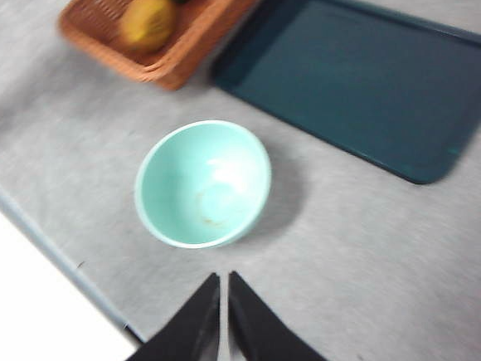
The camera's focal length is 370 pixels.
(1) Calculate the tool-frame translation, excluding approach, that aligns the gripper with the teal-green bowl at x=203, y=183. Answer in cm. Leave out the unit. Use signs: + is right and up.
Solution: (-1.9, -5.6)
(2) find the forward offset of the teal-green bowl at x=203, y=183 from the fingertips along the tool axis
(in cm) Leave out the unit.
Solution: 25.6
